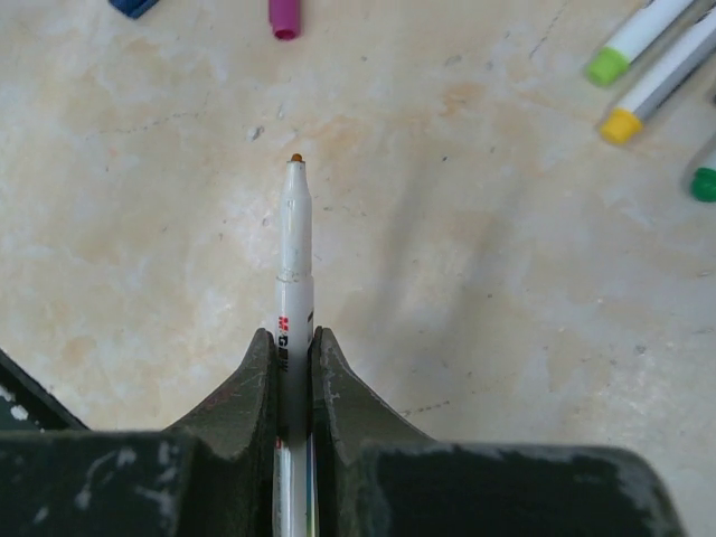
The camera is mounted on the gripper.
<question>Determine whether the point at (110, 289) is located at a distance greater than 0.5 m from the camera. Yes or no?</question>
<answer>no</answer>
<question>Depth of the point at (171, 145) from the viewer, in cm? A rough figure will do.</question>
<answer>The range from the camera to the point at (171, 145) is 22 cm.</answer>
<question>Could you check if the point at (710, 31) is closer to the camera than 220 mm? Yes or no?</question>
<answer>yes</answer>
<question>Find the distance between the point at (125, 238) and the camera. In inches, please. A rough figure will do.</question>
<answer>The z-distance from the camera to the point at (125, 238) is 9 in.</answer>
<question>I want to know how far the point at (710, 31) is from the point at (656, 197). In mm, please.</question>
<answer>In the real scene, the point at (710, 31) and the point at (656, 197) are separated by 49 mm, point to point.</answer>
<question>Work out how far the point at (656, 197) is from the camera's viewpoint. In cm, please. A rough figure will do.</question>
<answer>The point at (656, 197) appears at a camera distance of 16 cm.</answer>
